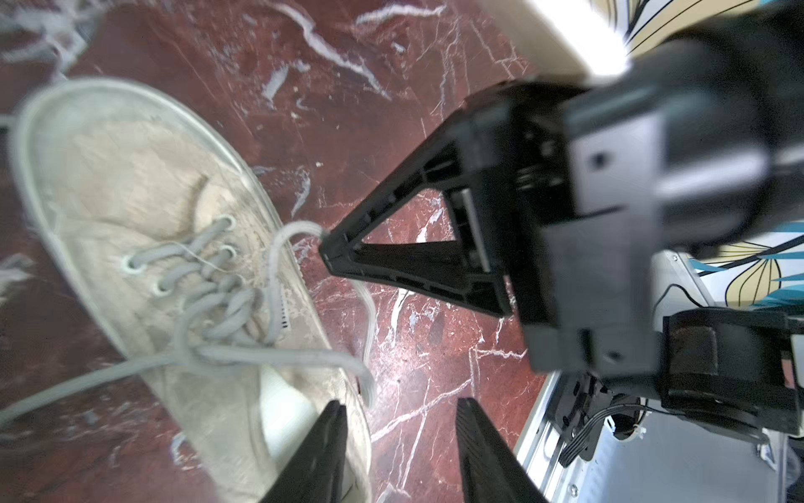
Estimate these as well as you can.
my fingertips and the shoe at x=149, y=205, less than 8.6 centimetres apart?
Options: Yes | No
No

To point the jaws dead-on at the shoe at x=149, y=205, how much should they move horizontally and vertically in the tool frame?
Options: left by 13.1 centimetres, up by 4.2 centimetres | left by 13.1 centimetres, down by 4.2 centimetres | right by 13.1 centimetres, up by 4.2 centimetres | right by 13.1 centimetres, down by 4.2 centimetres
left by 13.1 centimetres, up by 4.2 centimetres

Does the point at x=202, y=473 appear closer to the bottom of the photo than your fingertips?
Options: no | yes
yes

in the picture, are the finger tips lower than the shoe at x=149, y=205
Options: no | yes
yes

